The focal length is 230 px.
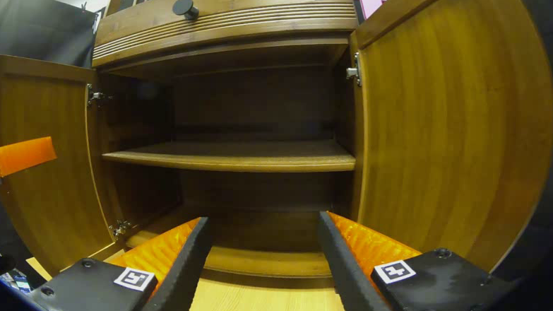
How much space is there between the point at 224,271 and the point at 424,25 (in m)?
0.607

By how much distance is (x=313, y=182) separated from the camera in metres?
0.780

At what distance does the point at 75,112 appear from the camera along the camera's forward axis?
32.8 cm

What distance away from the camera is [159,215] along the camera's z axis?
2.197 ft

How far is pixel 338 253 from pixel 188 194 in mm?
829

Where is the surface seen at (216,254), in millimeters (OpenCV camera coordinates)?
(-146, 299, 523)

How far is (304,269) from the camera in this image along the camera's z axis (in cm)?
48.1

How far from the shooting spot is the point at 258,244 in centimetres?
58.6

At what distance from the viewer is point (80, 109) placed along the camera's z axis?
0.341 m

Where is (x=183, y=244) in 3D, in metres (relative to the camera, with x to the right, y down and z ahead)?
(-0.050, 0.059, 0.111)

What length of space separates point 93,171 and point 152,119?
29.5 centimetres

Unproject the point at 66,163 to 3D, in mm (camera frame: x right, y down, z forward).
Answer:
(-422, 43, 310)

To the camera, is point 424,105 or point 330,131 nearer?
point 424,105

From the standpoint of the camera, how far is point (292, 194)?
79.8 cm

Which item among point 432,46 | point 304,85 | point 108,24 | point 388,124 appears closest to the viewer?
point 432,46

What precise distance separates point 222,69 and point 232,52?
20.3 centimetres

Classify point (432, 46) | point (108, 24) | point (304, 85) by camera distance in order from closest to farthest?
point (432, 46) → point (108, 24) → point (304, 85)

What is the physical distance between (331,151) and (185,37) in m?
0.392

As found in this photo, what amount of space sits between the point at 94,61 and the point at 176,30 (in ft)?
0.806

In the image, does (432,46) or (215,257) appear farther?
(215,257)

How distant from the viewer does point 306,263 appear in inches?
19.93

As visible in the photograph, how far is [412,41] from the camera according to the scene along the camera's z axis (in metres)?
0.151

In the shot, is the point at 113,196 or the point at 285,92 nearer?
the point at 113,196
